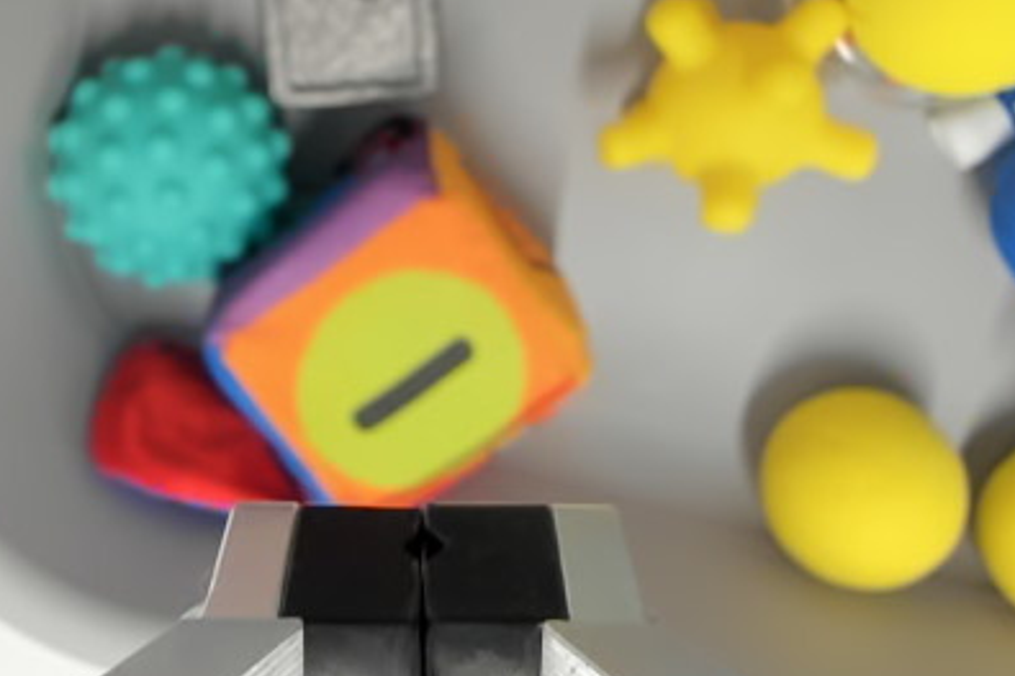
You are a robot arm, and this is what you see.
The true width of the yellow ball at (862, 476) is 6.0 centimeters.
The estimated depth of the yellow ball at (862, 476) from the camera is 39.3 centimeters.
